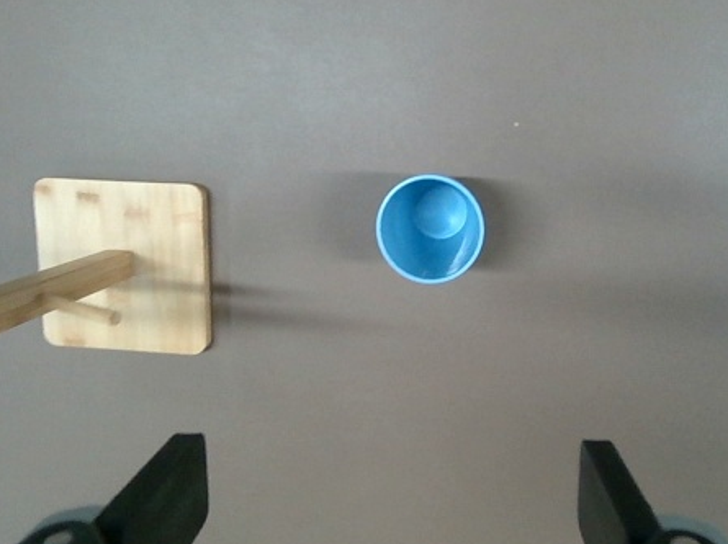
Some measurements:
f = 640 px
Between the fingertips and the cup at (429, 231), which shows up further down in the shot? the fingertips
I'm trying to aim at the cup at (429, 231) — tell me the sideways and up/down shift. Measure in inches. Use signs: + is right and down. [0.2, -1.2]
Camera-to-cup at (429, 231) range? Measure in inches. 22.1
